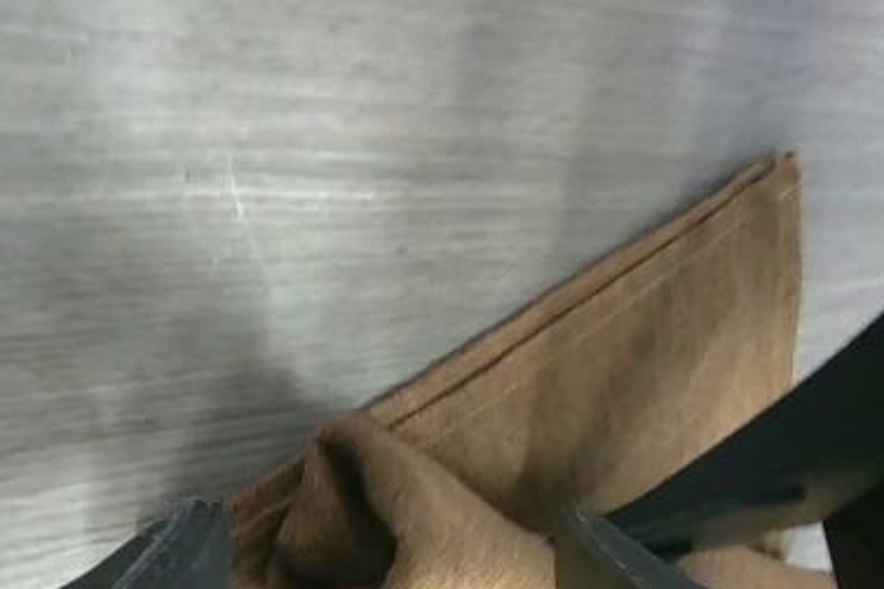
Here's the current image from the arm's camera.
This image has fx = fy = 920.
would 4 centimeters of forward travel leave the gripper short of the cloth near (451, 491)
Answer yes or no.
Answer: No
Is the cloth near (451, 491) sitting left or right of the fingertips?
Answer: Right
